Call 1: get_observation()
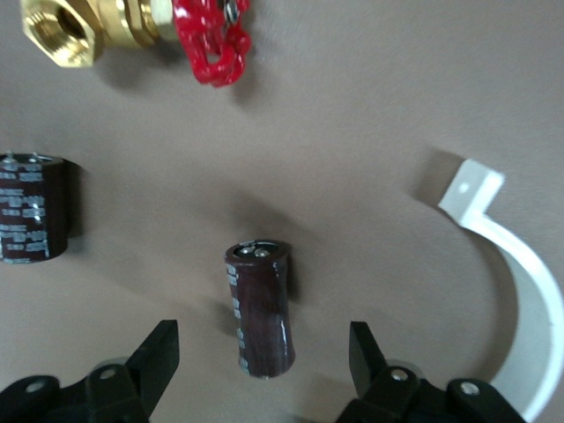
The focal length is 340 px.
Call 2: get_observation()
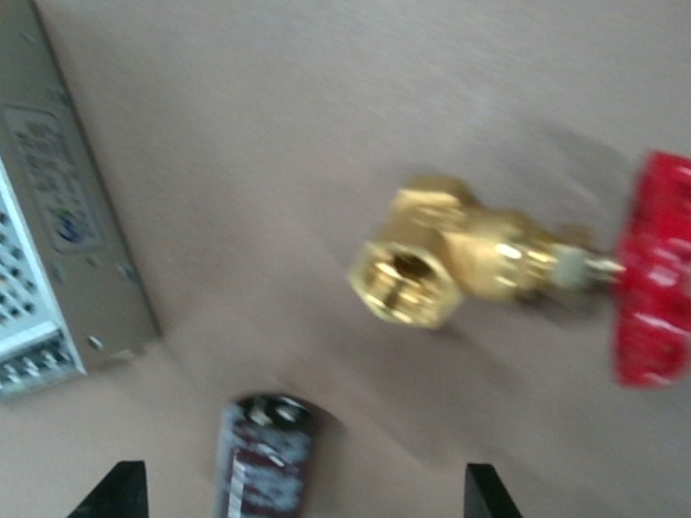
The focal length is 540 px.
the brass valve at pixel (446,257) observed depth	0.126 metres
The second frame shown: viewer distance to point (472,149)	0.152 metres
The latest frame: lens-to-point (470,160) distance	0.152 metres
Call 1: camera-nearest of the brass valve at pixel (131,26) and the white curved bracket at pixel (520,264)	the brass valve
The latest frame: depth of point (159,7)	0.174 metres
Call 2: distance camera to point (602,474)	0.152 metres
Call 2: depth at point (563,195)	0.146 metres
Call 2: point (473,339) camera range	0.158 metres
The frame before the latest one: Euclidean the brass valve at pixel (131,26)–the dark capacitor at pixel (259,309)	0.124 metres
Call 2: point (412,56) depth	0.153 metres
